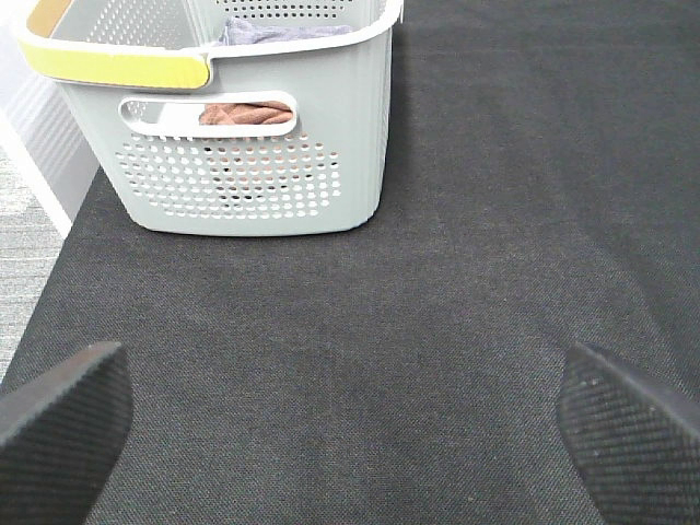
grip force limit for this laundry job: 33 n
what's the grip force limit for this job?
33 n

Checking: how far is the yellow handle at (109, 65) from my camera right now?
~13 inches

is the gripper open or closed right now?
it's open, with the two fingers wide apart.

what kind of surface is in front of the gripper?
a flat surface covered in black fabric

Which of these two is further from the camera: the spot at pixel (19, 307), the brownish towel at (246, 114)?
The spot at pixel (19, 307)

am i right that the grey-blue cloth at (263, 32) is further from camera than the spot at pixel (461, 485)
Yes

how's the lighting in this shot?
it's bright, with the pale areas at the top left looking a bit washed out.

